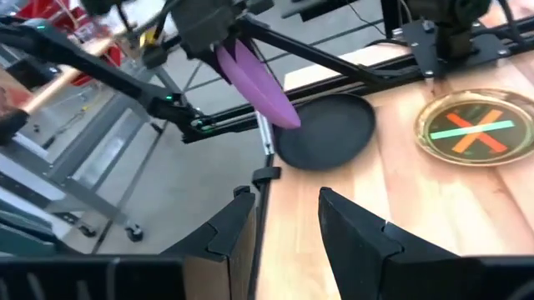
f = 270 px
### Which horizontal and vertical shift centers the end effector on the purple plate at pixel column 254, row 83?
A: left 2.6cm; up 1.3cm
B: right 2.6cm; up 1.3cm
A: left 2.6cm; up 1.3cm

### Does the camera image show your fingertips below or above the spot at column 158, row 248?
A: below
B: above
B: above

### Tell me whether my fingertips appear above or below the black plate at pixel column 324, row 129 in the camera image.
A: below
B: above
A: below

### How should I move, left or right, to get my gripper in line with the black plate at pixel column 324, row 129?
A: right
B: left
A: right

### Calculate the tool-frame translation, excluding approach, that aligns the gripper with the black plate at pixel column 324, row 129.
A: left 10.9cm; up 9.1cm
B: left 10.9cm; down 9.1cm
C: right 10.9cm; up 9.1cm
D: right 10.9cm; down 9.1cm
D: right 10.9cm; down 9.1cm

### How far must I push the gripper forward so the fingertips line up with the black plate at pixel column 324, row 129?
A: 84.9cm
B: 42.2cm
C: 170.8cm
B: 42.2cm

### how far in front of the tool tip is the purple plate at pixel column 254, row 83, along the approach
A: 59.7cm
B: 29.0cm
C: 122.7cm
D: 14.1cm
B: 29.0cm

